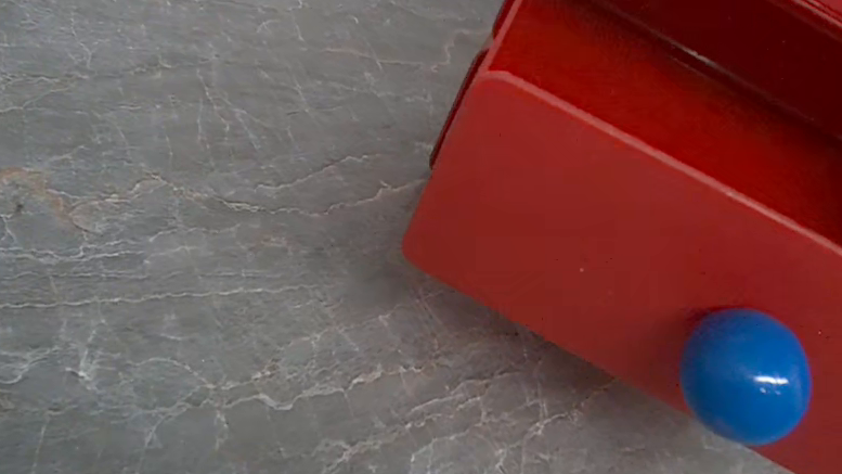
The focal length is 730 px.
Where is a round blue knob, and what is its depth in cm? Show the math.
Position in the image: (740, 359)
Endpoints: (681, 377), (808, 377)
Size in pixels = 808 - 681 = 127 px
True size ≈ 2.9 cm
Depth = focal length * true size / size in pixels = 730 * 2.9 / 127 = 16.7 cm
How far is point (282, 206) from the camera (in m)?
0.309
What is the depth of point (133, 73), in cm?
32.9
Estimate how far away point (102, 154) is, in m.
0.292
